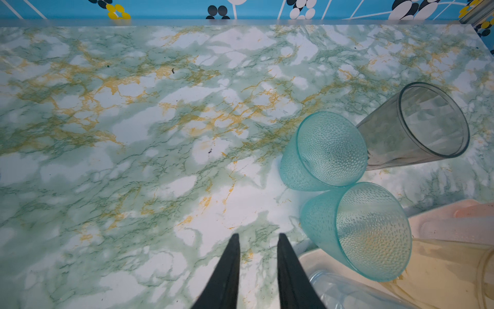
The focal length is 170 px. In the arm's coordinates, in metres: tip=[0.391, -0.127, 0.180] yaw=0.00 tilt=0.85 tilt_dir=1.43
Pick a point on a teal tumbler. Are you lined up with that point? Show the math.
Teal tumbler: pixel (325, 155)
Going straight down, the gripper lands at: (237, 226)
Gap right in the image ≈ 0.079 m
Gap up in the image ≈ 0.067 m
Image right, in the arm's axes = (cos(yaw), sin(yaw)) = (cos(0.00), sin(0.00)) = (1.000, 0.000)
Image up, in the arm's axes = (-sin(yaw), cos(yaw)) = (0.000, 1.000)
Move = gap right × image right + gap up × image up = 0.079 × (1.000, 0.000) + 0.067 × (0.000, 1.000) = (0.079, 0.067) m
Target = tip + move = (0.391, -0.127) + (0.079, 0.067) = (0.470, -0.060) m
Distance to move = √(0.079² + 0.067²) = 0.104 m
Lined up (within 0.02 m)? 0.104 ≥ 0.02, so no
